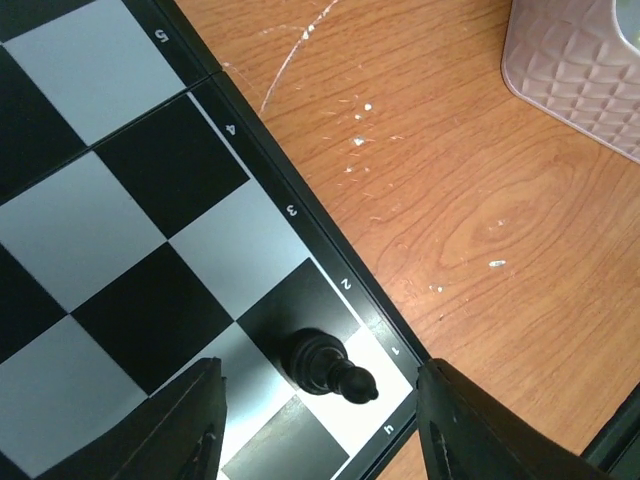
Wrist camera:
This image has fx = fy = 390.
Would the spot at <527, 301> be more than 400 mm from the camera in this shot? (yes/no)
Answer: No
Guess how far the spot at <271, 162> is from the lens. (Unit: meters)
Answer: That's 0.127 m.
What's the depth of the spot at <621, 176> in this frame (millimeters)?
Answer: 222 mm, roughly.
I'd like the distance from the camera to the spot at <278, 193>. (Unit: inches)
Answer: It's about 5.0 in away.
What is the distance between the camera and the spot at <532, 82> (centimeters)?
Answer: Roughly 18.2 cm.
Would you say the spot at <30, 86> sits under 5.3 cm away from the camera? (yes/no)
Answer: No
